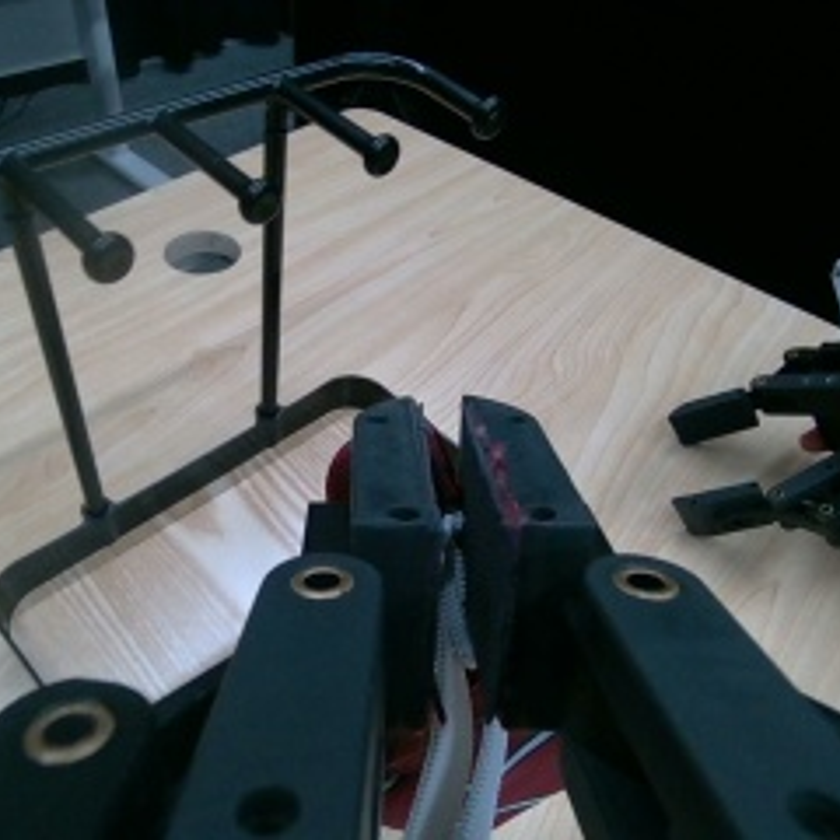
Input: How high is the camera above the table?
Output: 29.0 centimeters
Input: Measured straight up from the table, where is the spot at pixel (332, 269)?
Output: 0.0 centimeters
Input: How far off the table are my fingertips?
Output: 20.4 centimeters
